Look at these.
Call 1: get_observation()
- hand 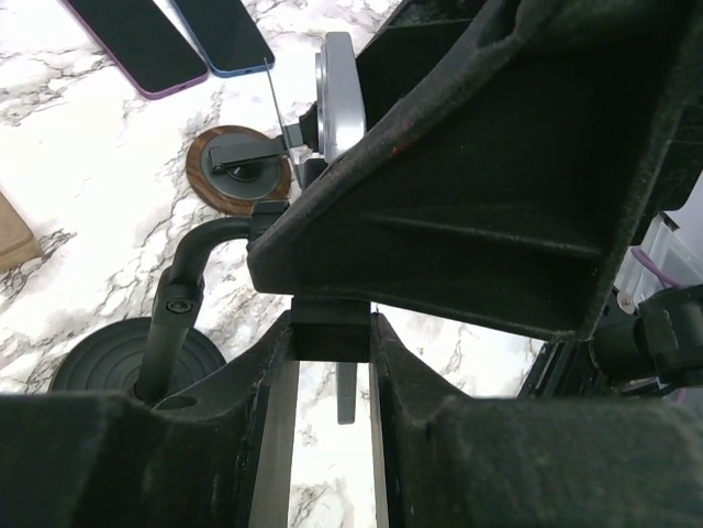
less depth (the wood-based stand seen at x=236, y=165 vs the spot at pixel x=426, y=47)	spot at pixel x=426, y=47
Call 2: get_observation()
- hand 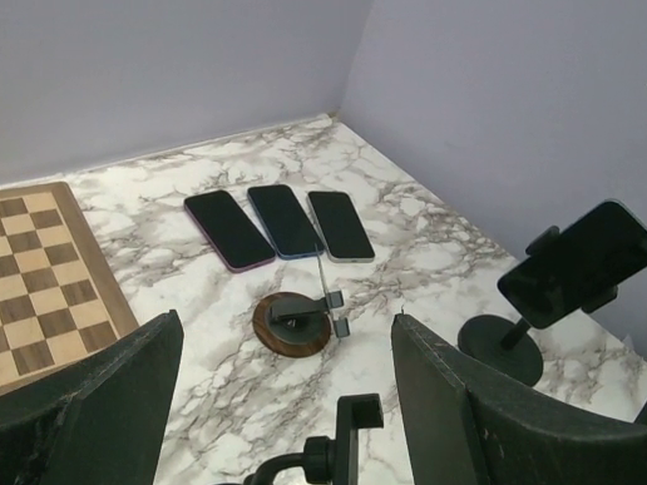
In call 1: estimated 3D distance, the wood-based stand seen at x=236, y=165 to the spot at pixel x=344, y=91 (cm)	28
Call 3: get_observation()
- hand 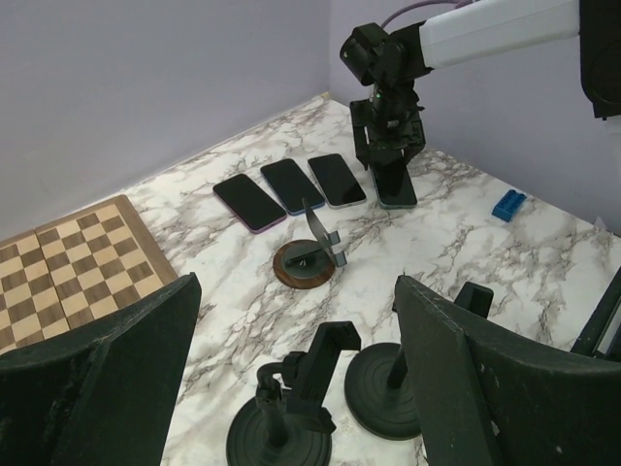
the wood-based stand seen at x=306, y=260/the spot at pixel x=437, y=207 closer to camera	wood-based stand seen at x=306, y=260
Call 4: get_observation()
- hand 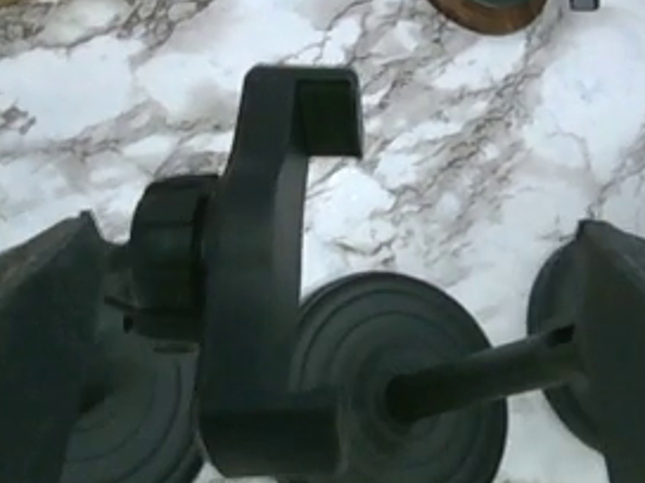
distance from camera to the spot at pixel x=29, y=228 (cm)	36
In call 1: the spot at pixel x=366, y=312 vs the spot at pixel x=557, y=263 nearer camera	spot at pixel x=557, y=263
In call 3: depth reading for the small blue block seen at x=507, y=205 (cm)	65
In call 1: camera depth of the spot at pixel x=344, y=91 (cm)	11
